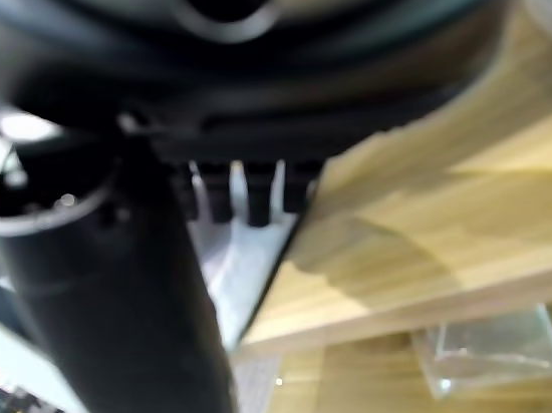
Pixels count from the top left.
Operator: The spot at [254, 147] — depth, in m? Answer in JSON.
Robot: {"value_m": 0.068}
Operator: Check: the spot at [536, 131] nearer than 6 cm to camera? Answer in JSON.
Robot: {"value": false}
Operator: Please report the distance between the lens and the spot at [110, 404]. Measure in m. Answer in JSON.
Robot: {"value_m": 0.067}
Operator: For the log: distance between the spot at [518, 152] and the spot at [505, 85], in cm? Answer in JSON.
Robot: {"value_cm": 6.0}
